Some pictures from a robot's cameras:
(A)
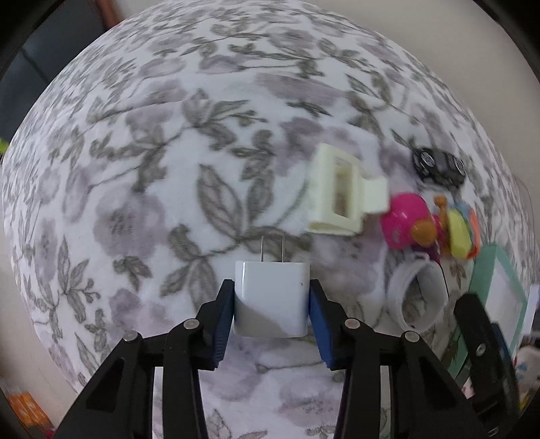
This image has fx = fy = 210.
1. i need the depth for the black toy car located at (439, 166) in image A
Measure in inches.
5.2 inches
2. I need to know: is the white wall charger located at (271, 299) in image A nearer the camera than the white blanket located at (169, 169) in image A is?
yes
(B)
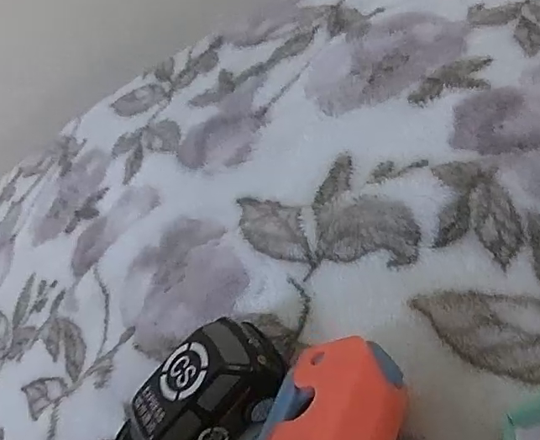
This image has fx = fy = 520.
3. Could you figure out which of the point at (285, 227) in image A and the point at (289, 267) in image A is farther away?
the point at (285, 227) in image A
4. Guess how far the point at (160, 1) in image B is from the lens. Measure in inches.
13.1 inches
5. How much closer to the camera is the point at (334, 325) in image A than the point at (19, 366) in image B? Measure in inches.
7.2 inches
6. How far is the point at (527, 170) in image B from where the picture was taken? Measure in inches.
5.9 inches
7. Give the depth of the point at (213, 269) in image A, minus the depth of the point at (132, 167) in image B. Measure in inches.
-6.3 inches
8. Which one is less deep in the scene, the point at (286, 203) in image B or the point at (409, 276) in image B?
the point at (409, 276) in image B
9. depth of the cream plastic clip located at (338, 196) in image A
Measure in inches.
4.6 inches
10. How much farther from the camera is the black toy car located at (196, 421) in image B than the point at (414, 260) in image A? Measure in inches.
1.2 inches
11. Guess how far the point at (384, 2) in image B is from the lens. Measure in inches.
9.7 inches
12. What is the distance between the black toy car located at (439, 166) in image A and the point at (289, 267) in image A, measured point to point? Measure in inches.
6.5 inches
